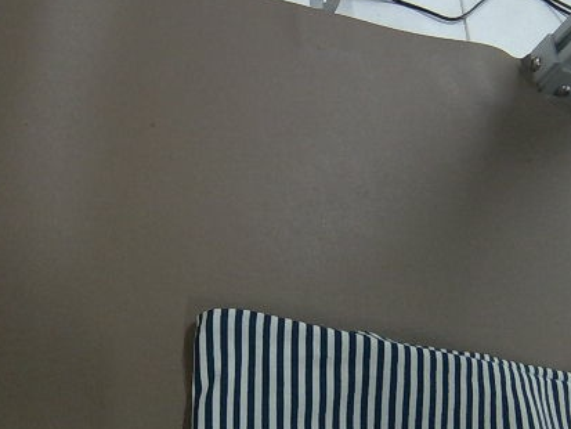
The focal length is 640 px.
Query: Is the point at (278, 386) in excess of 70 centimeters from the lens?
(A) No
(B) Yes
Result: A
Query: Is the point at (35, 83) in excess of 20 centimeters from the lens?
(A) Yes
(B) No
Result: A
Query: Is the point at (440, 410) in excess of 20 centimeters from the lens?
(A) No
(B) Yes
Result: B
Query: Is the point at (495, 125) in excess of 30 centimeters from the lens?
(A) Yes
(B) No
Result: A
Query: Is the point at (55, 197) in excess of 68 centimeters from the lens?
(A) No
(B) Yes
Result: A
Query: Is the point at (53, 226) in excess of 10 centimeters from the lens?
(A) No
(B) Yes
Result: B
